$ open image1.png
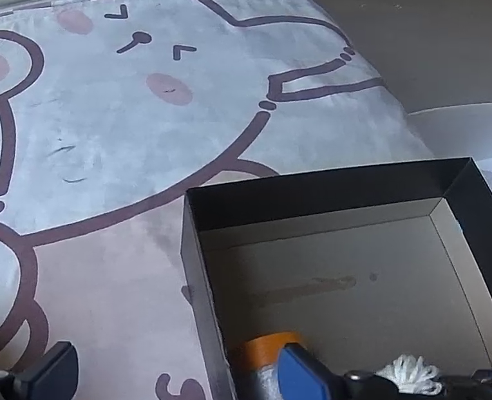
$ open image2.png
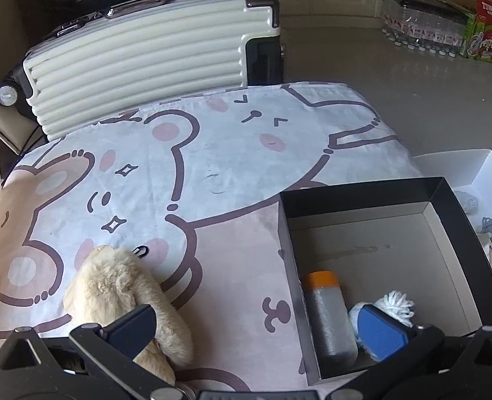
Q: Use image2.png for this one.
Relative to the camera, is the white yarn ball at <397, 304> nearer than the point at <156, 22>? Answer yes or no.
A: Yes.
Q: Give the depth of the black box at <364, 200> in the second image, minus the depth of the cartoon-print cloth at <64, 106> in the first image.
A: -5.5 cm.
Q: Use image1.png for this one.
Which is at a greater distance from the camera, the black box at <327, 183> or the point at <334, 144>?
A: The point at <334, 144>.
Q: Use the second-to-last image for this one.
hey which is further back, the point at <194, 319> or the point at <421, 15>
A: The point at <421, 15>.
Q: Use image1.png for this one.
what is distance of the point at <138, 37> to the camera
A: 44.0 cm.
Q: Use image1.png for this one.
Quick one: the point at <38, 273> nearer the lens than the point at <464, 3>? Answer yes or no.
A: Yes.
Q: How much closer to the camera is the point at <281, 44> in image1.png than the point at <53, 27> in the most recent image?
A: 10.9 cm.
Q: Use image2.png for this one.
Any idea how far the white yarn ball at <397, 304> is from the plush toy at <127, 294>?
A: 24.0 cm.
